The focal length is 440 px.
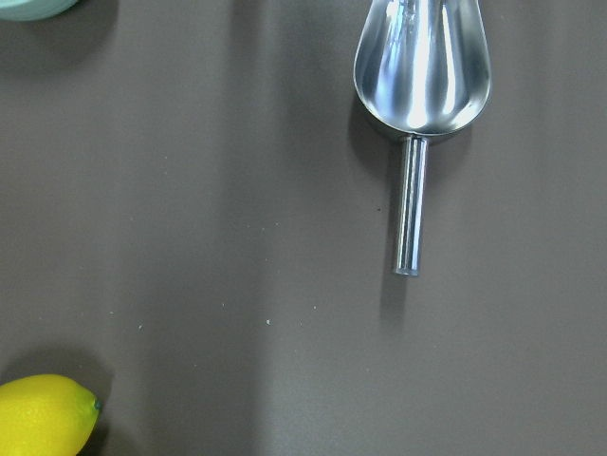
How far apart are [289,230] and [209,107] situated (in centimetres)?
11.6

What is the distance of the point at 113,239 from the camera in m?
0.339

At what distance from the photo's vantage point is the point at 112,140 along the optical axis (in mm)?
345

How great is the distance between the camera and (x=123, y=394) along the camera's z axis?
331 millimetres

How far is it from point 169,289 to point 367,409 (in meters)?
0.176

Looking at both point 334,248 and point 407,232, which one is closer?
point 407,232

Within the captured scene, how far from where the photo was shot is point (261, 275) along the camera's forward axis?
0.337m

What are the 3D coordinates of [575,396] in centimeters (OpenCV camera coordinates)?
(20.3, 12.8, 32.8)

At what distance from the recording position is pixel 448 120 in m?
0.310

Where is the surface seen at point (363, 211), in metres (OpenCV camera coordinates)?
(0.046, -0.012, 0.339)

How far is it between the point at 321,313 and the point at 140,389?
0.484 feet

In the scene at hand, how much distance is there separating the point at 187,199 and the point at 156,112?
0.241ft

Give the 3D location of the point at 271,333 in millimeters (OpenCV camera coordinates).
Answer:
(-25, 81, 333)

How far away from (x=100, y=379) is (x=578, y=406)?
1.183ft

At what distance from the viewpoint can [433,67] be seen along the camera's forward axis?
0.321m

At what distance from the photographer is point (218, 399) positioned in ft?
1.083

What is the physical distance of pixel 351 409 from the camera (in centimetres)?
32.9

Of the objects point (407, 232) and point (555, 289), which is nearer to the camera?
point (407, 232)

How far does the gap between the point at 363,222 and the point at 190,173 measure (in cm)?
14.1

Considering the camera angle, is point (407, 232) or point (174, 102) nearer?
point (407, 232)

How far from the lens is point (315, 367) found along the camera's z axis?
0.331 m
